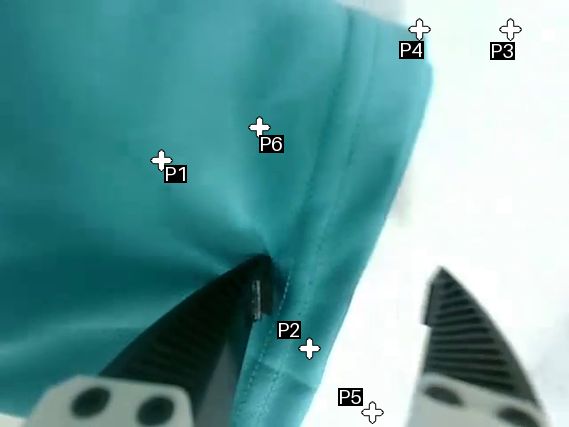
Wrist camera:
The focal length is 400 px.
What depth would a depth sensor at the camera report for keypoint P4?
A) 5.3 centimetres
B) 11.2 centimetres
B

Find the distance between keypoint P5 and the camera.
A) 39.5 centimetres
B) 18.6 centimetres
B

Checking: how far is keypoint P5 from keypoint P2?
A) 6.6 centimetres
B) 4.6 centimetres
A

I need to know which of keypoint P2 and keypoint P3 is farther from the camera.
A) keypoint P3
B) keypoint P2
B

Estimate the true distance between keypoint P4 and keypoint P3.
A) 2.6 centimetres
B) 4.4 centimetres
A

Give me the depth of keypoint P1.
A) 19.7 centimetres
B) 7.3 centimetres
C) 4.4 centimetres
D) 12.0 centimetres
D

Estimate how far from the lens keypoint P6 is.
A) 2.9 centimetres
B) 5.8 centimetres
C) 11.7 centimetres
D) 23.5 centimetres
C

